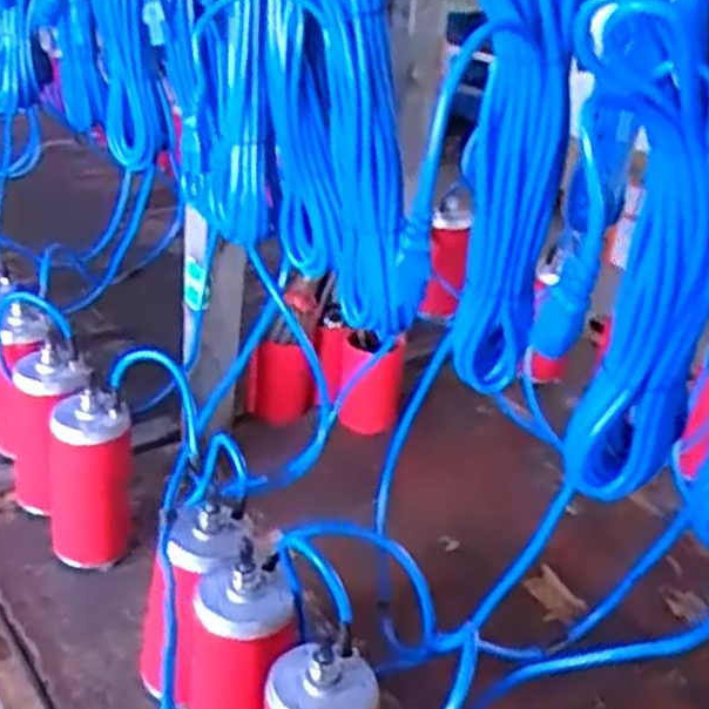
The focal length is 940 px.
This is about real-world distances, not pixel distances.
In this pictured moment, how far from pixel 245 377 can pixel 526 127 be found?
0.669 metres

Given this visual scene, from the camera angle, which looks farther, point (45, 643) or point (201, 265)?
point (201, 265)

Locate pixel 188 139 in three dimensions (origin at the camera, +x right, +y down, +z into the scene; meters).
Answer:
(-0.130, -0.168, 0.723)

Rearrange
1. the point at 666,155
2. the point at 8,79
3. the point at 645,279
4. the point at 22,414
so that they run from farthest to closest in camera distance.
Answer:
the point at 8,79, the point at 22,414, the point at 645,279, the point at 666,155

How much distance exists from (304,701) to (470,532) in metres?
0.504

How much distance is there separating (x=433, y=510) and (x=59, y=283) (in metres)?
0.548

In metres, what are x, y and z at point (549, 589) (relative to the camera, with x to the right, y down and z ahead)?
(0.199, 0.240, 0.972)

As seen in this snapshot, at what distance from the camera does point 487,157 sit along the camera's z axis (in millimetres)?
612

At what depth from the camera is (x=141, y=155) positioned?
1.027 metres

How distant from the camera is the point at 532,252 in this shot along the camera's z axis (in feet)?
2.125

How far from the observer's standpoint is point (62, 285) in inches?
46.55

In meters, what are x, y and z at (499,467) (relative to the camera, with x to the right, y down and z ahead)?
(0.190, 0.149, 1.244)

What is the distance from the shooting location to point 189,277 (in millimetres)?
1065

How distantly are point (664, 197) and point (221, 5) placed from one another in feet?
1.308

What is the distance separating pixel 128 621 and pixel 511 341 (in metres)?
0.477

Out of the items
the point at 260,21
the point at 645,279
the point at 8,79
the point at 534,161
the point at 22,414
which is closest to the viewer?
the point at 645,279

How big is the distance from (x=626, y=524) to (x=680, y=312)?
54.6 centimetres

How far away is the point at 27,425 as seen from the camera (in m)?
1.082

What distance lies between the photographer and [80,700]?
0.805 m

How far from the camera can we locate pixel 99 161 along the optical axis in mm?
2077

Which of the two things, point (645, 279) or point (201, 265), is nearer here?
point (645, 279)

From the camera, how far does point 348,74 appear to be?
700mm

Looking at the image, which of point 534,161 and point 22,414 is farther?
point 22,414
